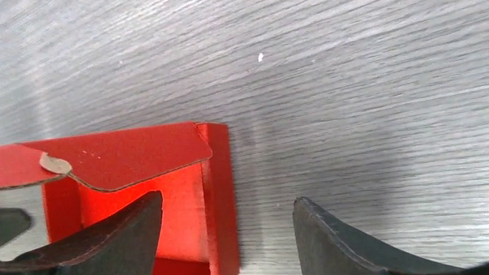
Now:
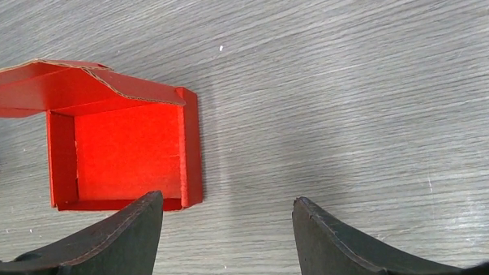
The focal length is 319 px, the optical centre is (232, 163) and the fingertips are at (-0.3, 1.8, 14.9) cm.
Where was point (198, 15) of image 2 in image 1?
[225, 9]
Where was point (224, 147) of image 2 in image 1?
[268, 200]
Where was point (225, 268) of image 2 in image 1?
out of view
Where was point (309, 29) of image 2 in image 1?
[404, 26]
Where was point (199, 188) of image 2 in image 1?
[234, 255]
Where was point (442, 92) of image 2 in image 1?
out of view
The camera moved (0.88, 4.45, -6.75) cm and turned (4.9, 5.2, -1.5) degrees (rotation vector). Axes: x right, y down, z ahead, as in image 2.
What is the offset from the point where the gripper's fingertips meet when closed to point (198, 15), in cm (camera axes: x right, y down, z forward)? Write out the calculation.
Match in image 1: (225, 9)
Lens distortion: small
With the camera's turn undone = (225, 9) rotated by (-4.9, -5.2, 1.5) degrees = (200, 40)
Shift in y = 40 − 15 = 25 px
Pixels from centre = 40 − 163 = -123 px
Depth = (focal length × move down − pixels from centre × move ahead) / shift = (319 × 4.45 − (-123) × (-6.75)) / 25 = (1419.55 − 830.25) / 25 = 589.3 / 25 = 23.6 cm
Right of the camera = (x − centre x) × depth / focal length = (198 − 232) × 23.6 / 319 = -2.5 cm
Down from the camera = (y − centre y) × depth / focal length = (15 − 163) × 23.6 / 319 = -10.9 cm
Offset = (right, down, depth) − fingertips = (-2.5, -10.9, 23.6) − (-0.3, 1.8, 14.9) = (-2.2, -12.7, 8.7) cm
Would closing now pinch that exact spot? no
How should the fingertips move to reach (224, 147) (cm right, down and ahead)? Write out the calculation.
Match in image 1: (268, 200)
Lens distortion: small
With the camera's turn undone = (268, 200) rotated by (-4.9, -5.2, 1.5) degrees = (238, 228)
Shift in y = 228 − 147 = 81 px
Pixels from centre = 228 − 163 = 65 px
Depth = (focal length × move down − pixels from centre × move ahead) / shift = (319 × 4.45 − 65 × (-6.75)) / 81 = (1419.55 − (-438.75)) / 81 = 1858.3 / 81 = 22.9 cm
Right of the camera = (x − centre x) × depth / focal length = (224 − 232) × 22.9 / 319 = -0.6 cm
Down from the camera = (y − centre y) × depth / focal length = (147 − 163) × 22.9 / 319 = -1.1 cm
Offset = (right, down, depth) − fingertips = (-0.6, -1.1, 22.9) − (-0.3, 1.8, 14.9) = (-0.3, -2.9, 8.0) cm
Would closing now pinch that exact spot? no
